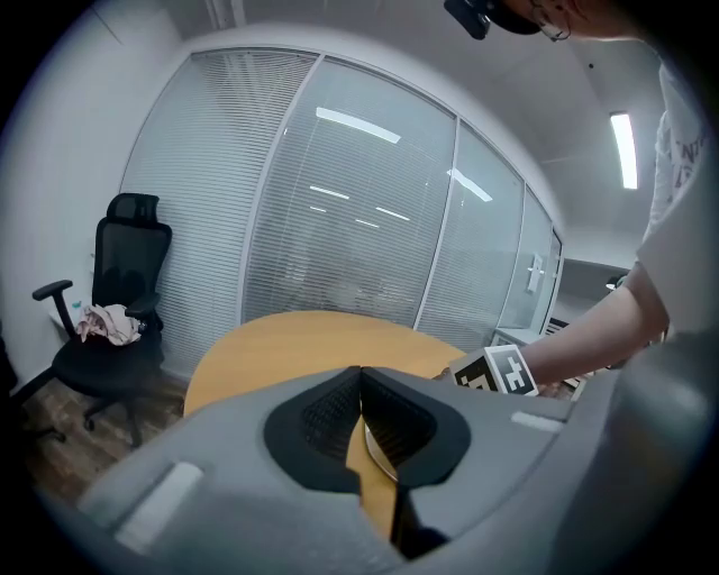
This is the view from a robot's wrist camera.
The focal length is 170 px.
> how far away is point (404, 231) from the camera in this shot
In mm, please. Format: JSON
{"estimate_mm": 991}
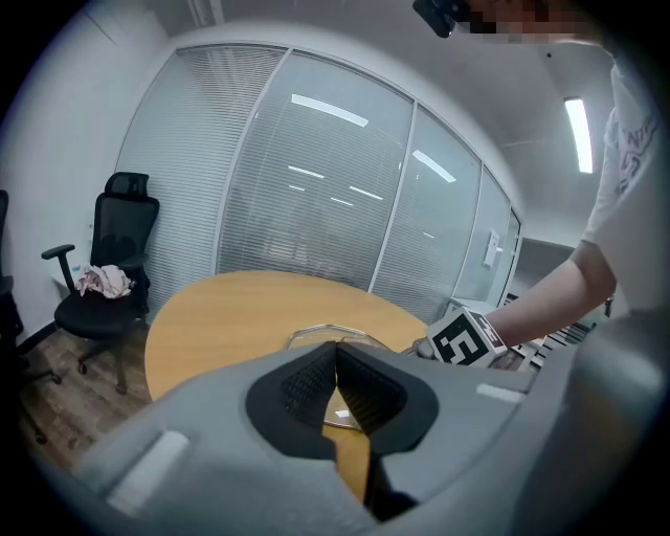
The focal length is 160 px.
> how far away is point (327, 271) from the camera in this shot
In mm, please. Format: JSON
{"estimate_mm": 1085}
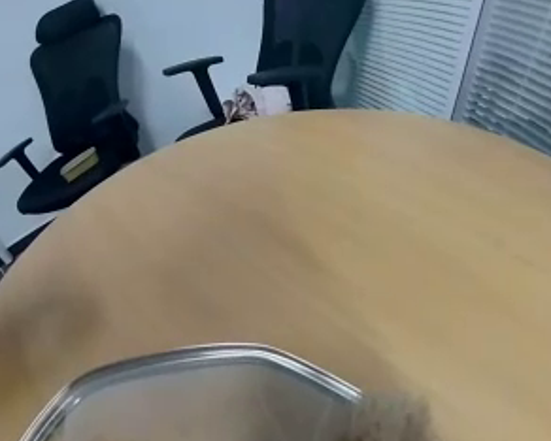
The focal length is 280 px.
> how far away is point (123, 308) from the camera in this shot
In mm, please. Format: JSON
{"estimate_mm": 212}
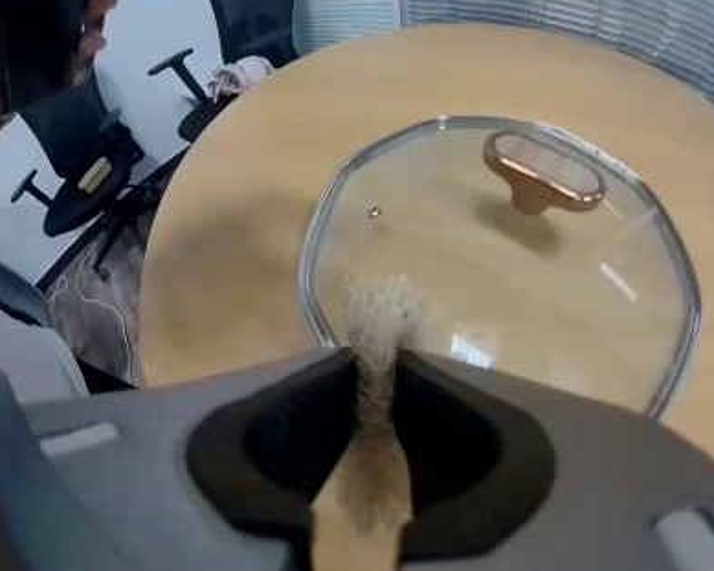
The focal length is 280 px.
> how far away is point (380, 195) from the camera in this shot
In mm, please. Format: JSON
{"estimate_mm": 225}
